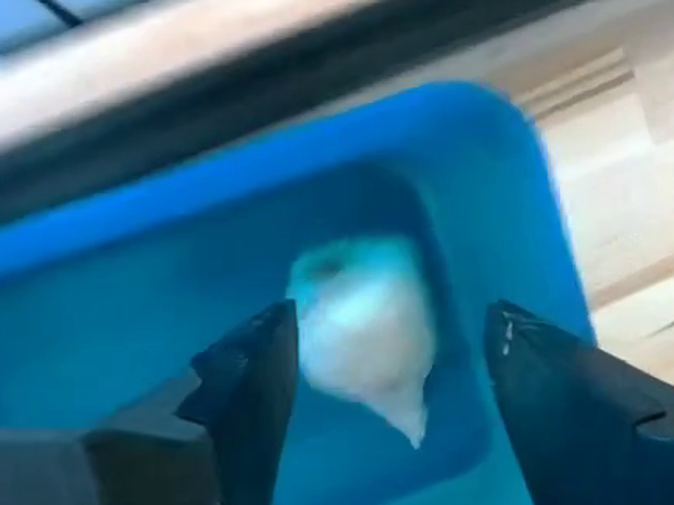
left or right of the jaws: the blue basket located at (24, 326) left
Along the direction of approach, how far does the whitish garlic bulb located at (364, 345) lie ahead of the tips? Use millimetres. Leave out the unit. 26
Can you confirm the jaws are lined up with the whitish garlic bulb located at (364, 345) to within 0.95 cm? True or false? False.
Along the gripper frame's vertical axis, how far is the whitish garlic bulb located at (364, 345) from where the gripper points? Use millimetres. down 21
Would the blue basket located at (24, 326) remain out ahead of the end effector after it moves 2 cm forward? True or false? True.
